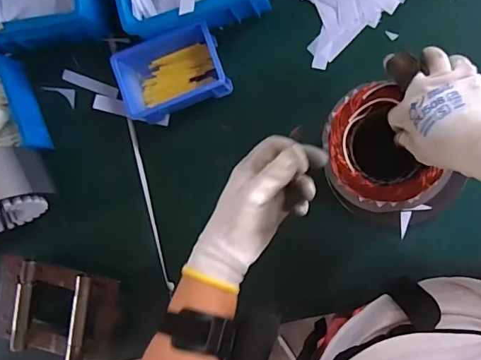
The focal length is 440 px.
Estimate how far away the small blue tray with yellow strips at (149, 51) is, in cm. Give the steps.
Endpoints: (120, 94), (218, 55)
Physical span: about 15.2 cm
Span in the image = sqrt((218 - 120)^2 + (94 - 55)^2) = 105 px
Depth = focal length * physical span / span in the image = 440 * 15.2 / 105 = 63.7 cm
